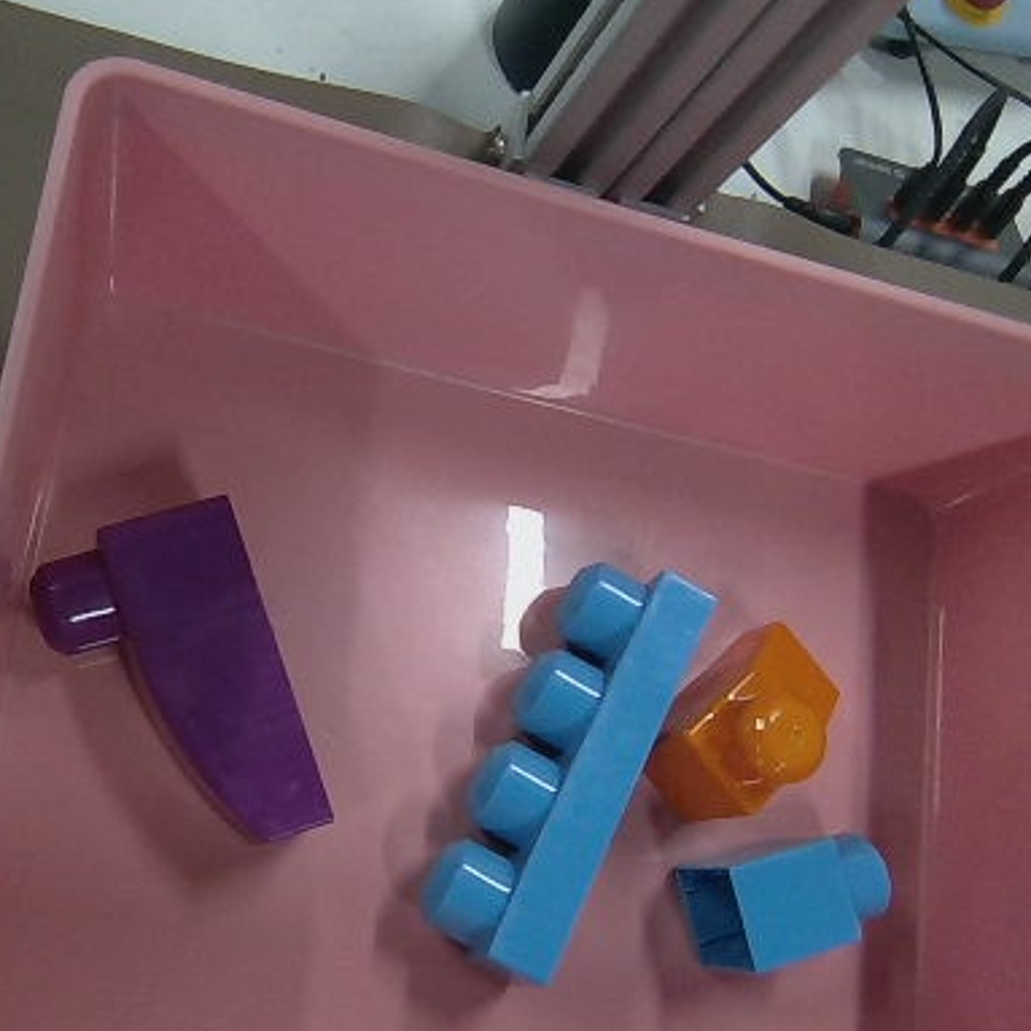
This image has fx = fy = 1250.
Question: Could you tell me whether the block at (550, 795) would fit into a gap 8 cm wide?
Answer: Yes

